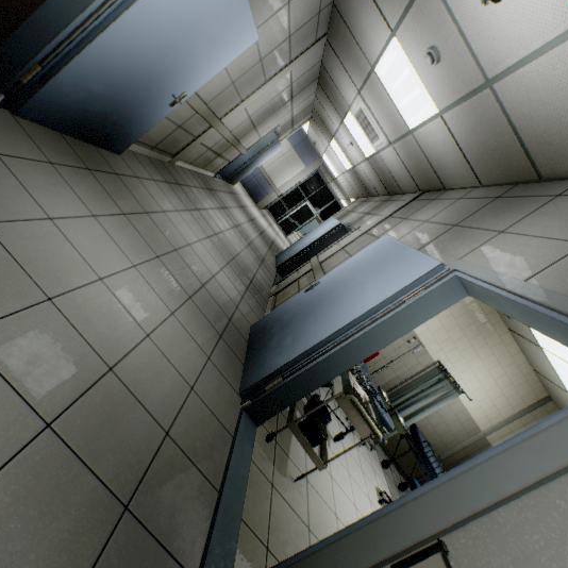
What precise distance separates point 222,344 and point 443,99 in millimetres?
3469

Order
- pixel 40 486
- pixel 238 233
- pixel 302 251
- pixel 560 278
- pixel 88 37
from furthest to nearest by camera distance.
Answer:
1. pixel 302 251
2. pixel 238 233
3. pixel 88 37
4. pixel 560 278
5. pixel 40 486

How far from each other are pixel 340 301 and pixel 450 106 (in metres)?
2.42

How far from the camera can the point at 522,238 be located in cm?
243

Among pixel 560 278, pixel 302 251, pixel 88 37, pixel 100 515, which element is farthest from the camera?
pixel 302 251

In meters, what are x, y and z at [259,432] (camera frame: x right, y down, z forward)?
(-0.22, 1.29, 2.98)

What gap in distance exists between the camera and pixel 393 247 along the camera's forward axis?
3.57 metres

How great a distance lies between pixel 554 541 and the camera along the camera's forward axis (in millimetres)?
940

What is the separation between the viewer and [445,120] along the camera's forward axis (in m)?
3.86

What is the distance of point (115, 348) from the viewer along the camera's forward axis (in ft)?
6.76

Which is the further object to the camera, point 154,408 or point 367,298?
point 367,298

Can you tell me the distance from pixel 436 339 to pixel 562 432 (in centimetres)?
572

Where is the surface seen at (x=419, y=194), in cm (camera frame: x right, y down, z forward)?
(233, -155, 583)

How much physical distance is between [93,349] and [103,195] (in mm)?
1764

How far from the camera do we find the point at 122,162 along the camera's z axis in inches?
157

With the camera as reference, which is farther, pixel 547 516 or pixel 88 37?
pixel 88 37

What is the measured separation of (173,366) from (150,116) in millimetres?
2733

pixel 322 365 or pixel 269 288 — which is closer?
pixel 322 365

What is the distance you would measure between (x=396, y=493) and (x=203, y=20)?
706cm

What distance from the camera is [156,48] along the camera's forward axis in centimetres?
282

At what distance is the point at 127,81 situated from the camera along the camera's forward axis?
116 inches

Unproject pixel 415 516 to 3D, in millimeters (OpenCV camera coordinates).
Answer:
(462, 815, 1209)

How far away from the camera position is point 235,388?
308 cm
